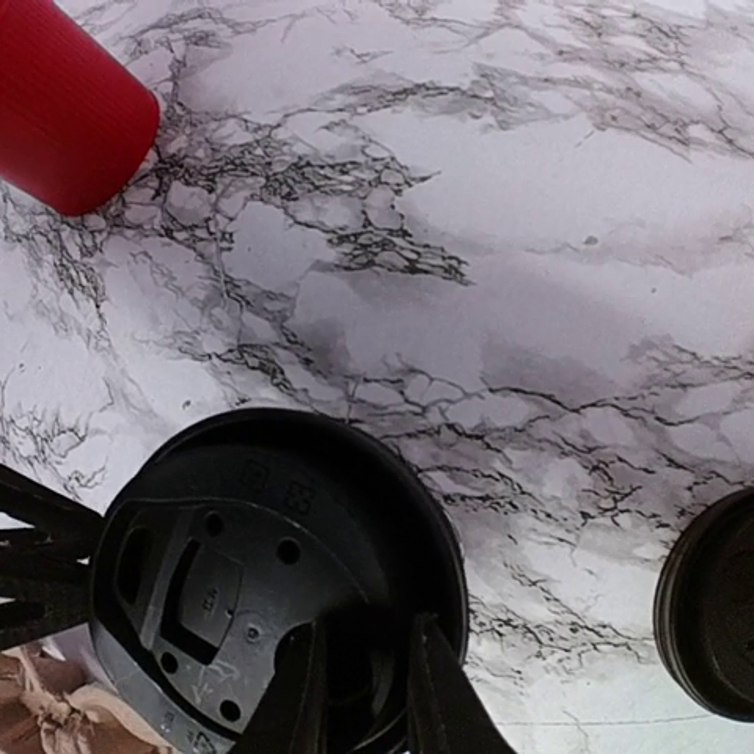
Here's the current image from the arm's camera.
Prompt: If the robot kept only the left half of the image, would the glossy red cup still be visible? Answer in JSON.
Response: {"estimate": "yes"}

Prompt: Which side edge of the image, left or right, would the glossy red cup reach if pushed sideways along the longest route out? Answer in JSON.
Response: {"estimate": "right"}

